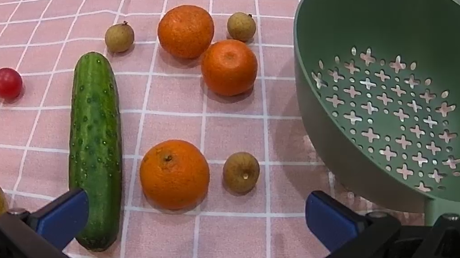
The vertical direction in the picture that takes the green colander to the cucumber is down.
For it to be horizontally centred in the picture, the cucumber would have to travel to the right.
For the cucumber to get to the green colander, it must be dragged across the image to the right.
If the cucumber were picked up and set down at the cherry tomato @ 6,82, it would have traveled across the image to the left.
